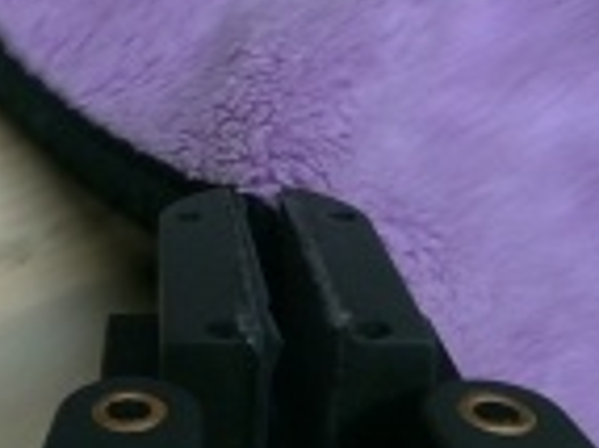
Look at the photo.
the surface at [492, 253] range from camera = 0.169 m
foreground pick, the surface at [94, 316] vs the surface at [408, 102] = the surface at [94, 316]
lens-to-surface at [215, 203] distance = 0.110 m
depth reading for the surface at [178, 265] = 0.090 m
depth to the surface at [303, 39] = 0.171 m
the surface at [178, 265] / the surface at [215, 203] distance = 0.021 m
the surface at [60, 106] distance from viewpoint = 0.156 m
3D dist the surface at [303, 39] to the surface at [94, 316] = 0.065 m
